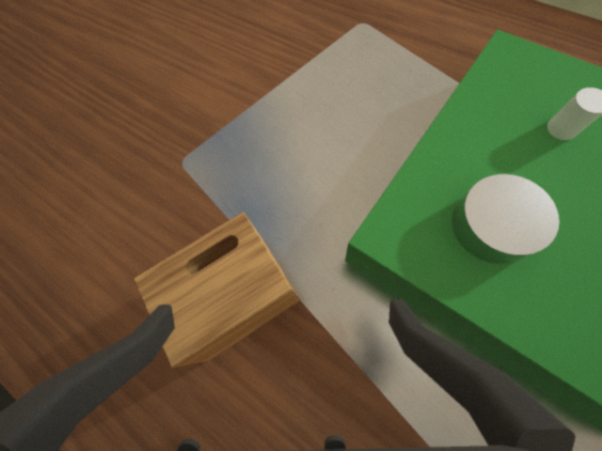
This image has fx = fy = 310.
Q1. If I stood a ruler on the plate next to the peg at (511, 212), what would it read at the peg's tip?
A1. 0.8 inches

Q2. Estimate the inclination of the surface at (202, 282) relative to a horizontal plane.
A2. 0 degrees

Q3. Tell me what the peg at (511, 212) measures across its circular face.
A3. 1.9 inches

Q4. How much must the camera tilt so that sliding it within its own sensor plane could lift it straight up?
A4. 69 degrees

